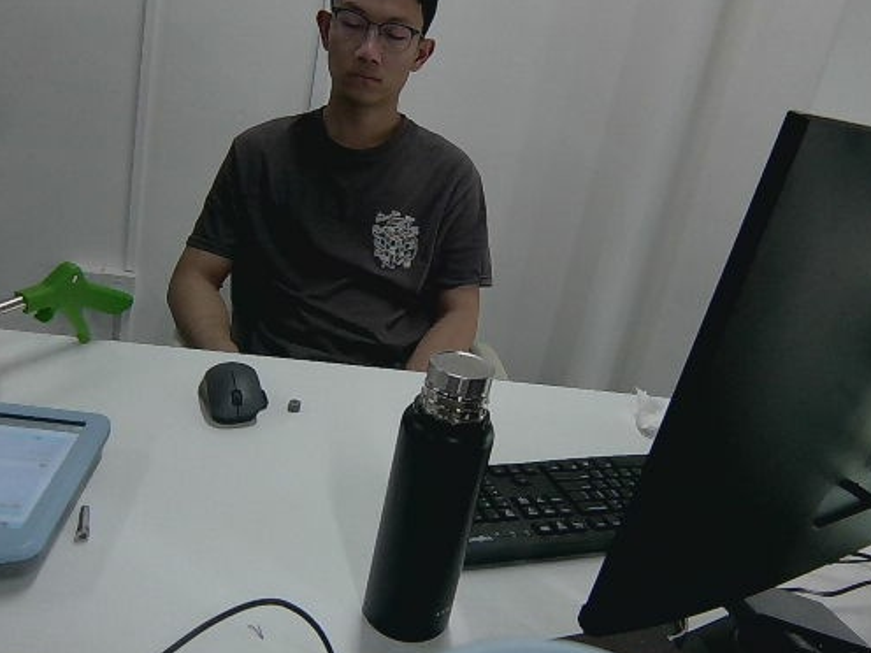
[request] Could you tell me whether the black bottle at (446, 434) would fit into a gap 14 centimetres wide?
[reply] yes
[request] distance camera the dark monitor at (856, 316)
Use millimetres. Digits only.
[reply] 454
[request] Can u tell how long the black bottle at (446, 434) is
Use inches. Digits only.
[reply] 9.1
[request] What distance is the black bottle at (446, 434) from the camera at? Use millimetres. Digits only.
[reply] 577
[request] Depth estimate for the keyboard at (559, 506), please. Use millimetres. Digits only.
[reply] 819
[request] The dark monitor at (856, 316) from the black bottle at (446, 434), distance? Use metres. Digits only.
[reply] 0.274
